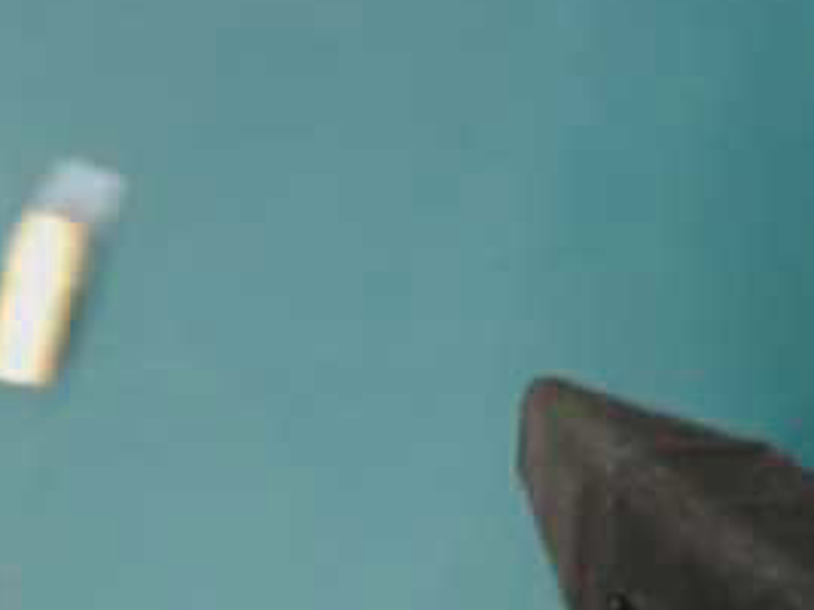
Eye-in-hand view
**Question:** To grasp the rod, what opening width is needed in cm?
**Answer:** 1.2

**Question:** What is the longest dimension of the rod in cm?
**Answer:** 3.6

